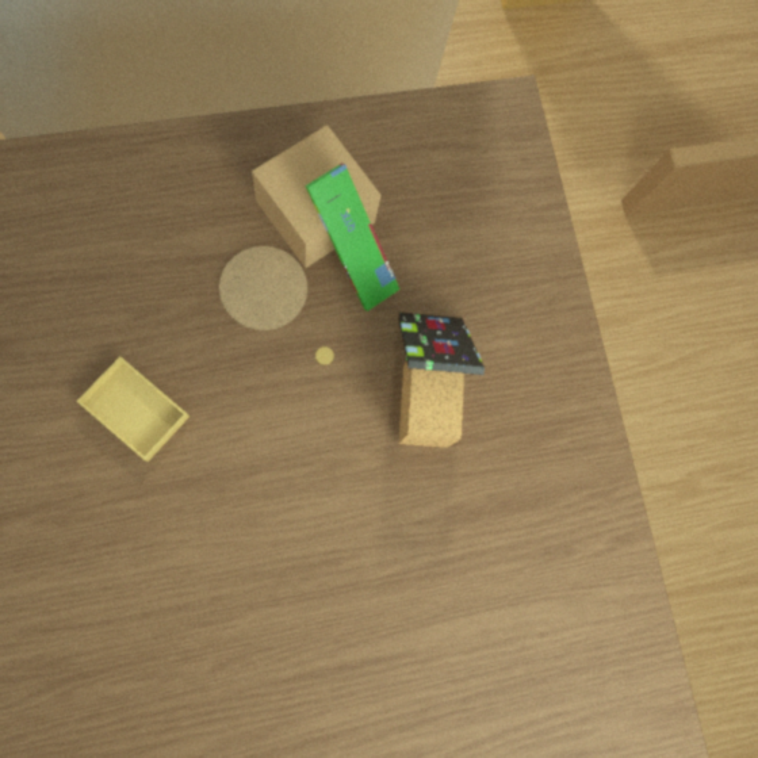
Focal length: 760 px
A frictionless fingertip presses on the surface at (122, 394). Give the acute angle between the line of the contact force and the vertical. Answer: Roughly 0 deg
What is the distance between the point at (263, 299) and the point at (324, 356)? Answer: Roughly 0.094 m
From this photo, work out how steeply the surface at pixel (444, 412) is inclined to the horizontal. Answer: Roughly 0 deg
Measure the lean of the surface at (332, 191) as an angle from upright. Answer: Roughly 46 deg
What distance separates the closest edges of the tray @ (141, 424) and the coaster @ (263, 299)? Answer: Roughly 0.113 m
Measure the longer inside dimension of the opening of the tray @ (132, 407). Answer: Roughly 0.091 m
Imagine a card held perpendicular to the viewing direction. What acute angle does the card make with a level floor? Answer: Roughly 13 deg
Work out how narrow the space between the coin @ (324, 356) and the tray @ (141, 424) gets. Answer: Roughly 0.152 m
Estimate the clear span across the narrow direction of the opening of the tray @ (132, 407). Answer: Roughly 0.060 m
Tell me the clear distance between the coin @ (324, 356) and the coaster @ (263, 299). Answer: Roughly 0.045 m
